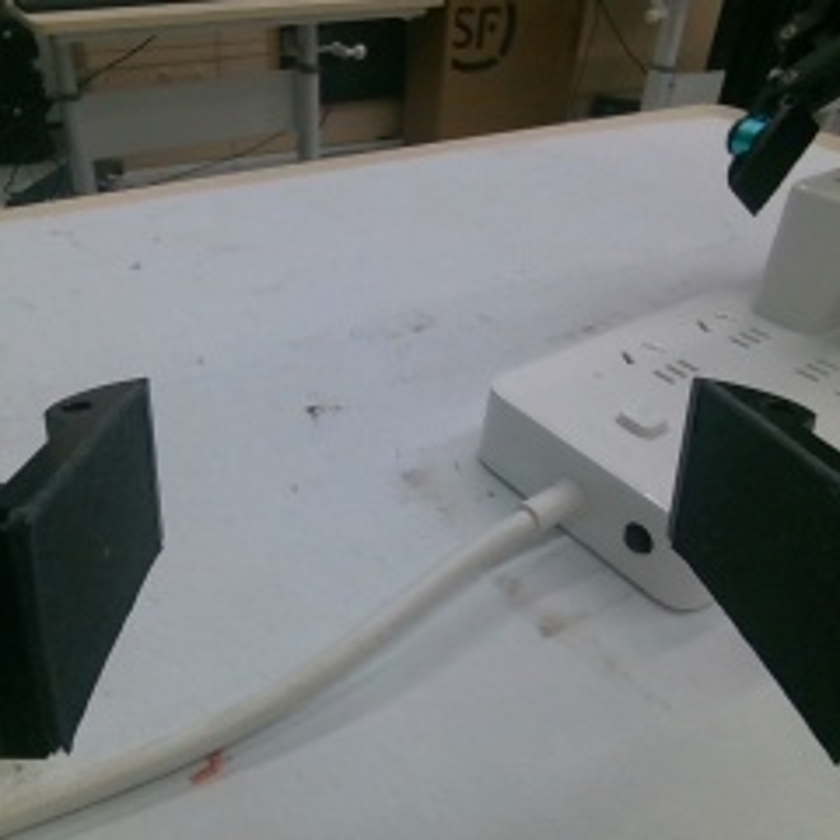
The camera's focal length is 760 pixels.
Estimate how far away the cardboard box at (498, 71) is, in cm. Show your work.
True size ~ 60.1 cm
Endpoints: (411, 71), (572, 71)
Size in pixels = 572 - 411 = 161 px
Depth = focal length * true size / size in pixels = 760 * 60.1 / 161 = 283.7 cm
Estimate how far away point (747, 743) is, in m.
0.18
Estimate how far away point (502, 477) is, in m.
0.25
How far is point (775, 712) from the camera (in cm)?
18.4
